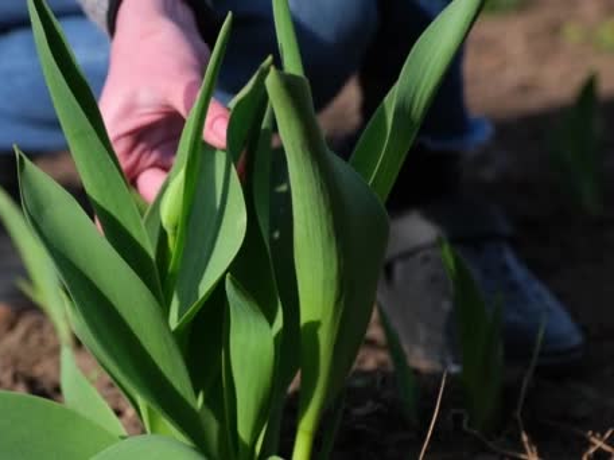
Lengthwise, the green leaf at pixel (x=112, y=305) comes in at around 19.0 centimetres.
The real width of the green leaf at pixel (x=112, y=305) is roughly 4.4 centimetres.
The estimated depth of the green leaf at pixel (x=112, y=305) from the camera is 97.5 centimetres.
